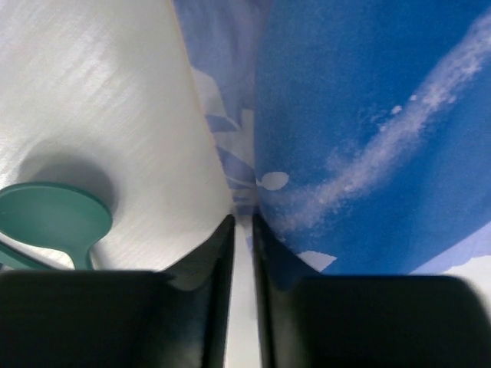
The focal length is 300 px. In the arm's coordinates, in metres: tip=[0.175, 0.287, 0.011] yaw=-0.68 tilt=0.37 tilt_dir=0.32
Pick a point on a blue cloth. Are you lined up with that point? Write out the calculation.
Blue cloth: pixel (372, 126)
Spot straight below the gripper: (241, 219)
Gap right in the image ≈ 0.037 m
Gap up in the image ≈ 0.059 m
Image right, in the arm's axes = (cos(yaw), sin(yaw)) = (cos(-0.68), sin(-0.68)) = (0.778, -0.629)
Image up, in the arm's axes = (-sin(yaw), cos(yaw)) = (0.629, 0.778)
Move = gap right · image right + gap up · image up = 0.037 · (0.778, -0.629) + 0.059 · (0.629, 0.778) = (0.066, 0.023) m
Target = tip + move = (0.175, 0.287) + (0.066, 0.023) = (0.241, 0.310) m
Distance to move = √(0.066² + 0.023²) = 0.070 m
Lined up (within 0.02 m)? 0.070 ≥ 0.02, so no
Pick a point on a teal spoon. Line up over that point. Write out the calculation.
Teal spoon: pixel (44, 215)
Spot straight below the gripper: (241, 219)
Gap right in the image ≈ -0.081 m
Gap up in the image ≈ 0.021 m
Image right, in the arm's axes = (cos(yaw), sin(yaw)) = (cos(-0.68), sin(-0.68)) = (0.778, -0.629)
Image up, in the arm's axes = (-sin(yaw), cos(yaw)) = (0.629, 0.778)
Move = gap right · image right + gap up · image up = -0.081 · (0.778, -0.629) + 0.021 · (0.629, 0.778) = (-0.050, 0.067) m
Target = tip + move = (0.175, 0.287) + (-0.050, 0.067) = (0.125, 0.354) m
Distance to move = √((-0.050)² + 0.067²) = 0.084 m
Lined up before moving (within 0.02 m)? 0.084 ≥ 0.02, so no
